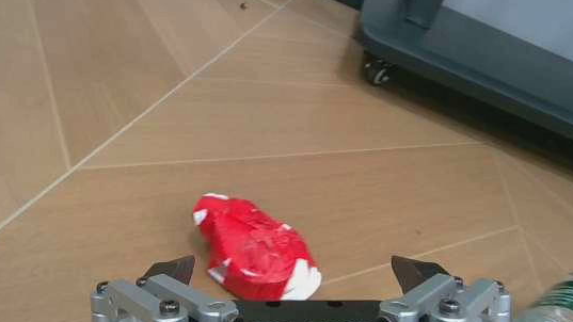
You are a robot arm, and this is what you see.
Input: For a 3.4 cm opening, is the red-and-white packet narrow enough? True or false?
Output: False
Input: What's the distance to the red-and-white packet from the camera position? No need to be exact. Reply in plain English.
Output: It's 25 cm away.
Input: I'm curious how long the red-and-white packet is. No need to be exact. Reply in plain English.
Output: Around 9 cm long.
